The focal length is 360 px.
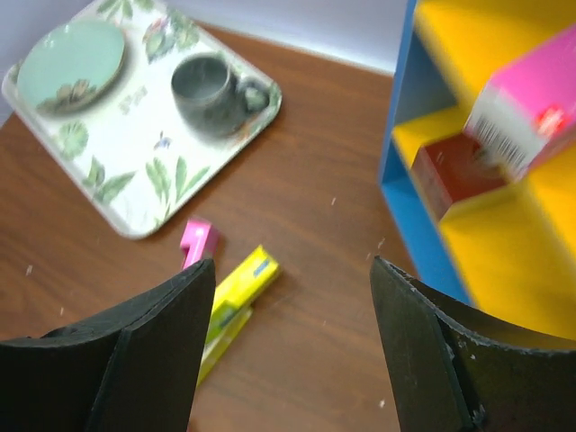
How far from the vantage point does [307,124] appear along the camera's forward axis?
51.5 centimetres

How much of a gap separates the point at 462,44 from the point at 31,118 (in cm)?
66.5

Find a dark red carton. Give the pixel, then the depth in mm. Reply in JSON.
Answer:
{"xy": [454, 175], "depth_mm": 268}

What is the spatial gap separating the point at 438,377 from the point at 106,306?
0.49 meters

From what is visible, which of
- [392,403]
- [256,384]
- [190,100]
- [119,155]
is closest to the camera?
[392,403]

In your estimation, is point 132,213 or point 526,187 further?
point 132,213

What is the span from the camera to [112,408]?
0.07m

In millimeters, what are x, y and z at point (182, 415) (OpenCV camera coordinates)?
(-35, 60, 108)

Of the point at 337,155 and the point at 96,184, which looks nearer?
the point at 337,155

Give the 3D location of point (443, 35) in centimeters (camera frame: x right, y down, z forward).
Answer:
(8.3, -10.4, 19.6)

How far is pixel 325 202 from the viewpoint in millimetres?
472

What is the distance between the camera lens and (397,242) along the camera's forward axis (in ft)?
1.45

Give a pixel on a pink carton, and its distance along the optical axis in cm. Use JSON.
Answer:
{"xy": [531, 98], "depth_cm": 14.0}

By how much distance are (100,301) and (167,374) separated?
44.4 centimetres

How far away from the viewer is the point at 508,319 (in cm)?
26.6

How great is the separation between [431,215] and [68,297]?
18.68 inches

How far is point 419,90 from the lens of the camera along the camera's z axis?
29.1 centimetres

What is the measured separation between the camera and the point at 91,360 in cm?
6.1

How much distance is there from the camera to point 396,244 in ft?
1.44
